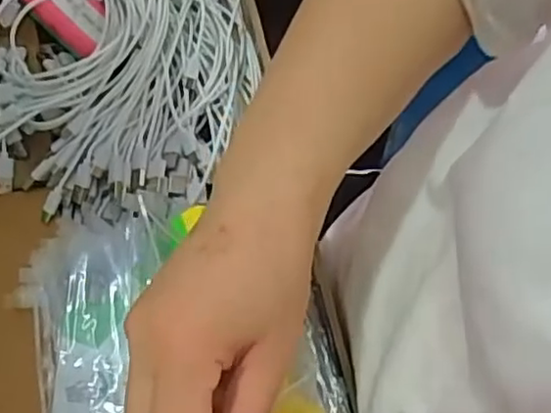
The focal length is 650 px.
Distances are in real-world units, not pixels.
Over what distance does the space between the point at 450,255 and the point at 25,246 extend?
0.910 ft

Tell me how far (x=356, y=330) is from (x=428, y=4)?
19.0cm

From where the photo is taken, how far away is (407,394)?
0.353 metres

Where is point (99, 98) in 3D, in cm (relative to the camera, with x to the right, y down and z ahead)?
(-12.3, -7.4, 44.9)

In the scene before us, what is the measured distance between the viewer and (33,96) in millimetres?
439

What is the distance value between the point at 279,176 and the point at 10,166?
0.841ft

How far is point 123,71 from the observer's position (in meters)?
0.457

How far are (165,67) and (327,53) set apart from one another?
0.553 ft

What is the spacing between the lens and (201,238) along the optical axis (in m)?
0.278

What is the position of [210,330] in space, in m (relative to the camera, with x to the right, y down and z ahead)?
(-0.026, 0.049, 0.252)

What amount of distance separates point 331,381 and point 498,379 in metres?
0.137

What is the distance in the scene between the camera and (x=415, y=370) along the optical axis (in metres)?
0.355

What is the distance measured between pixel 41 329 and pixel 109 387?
0.205 feet

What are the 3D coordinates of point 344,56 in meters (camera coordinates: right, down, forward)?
(0.033, -0.076, 0.353)

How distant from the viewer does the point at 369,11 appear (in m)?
0.359

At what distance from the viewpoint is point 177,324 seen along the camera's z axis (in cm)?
25.2

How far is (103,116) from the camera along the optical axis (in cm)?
44.8

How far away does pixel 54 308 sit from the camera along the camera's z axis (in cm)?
40.1
